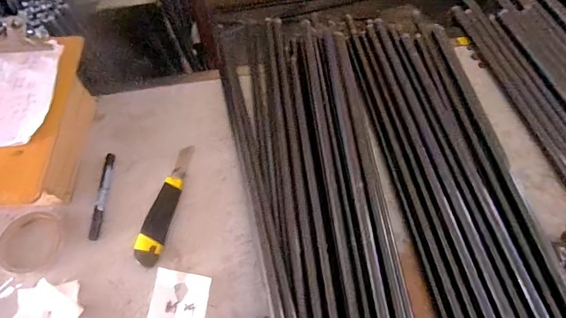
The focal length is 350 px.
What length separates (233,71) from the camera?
0.670 meters

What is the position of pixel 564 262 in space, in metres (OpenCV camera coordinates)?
(0.396, 0.146, 0.488)

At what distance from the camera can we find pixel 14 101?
49.1 cm

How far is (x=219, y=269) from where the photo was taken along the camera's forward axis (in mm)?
502

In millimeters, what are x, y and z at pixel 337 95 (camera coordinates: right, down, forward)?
(91, -107, 586)

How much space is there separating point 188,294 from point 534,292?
1.511 ft

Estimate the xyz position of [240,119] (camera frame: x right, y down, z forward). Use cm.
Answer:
(-7.2, -6.8, 59.2)

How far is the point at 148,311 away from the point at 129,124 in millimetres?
308

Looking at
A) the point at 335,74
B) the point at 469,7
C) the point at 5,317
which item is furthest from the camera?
the point at 469,7

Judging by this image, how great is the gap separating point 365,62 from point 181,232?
1.473ft

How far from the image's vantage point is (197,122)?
23.97 inches

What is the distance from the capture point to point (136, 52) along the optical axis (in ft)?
2.882

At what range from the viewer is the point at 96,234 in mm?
525

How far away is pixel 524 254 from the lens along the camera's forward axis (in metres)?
0.486

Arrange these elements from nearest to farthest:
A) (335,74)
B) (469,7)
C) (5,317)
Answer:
(5,317)
(335,74)
(469,7)

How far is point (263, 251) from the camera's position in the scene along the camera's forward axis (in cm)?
45.6

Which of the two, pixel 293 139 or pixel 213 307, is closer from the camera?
pixel 213 307

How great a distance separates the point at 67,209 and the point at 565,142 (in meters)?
0.829

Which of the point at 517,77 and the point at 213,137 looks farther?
the point at 517,77

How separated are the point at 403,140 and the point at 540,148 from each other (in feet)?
0.823

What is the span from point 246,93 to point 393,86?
0.270 m

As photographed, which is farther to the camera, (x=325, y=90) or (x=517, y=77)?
(x=517, y=77)

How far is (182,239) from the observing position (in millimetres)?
519
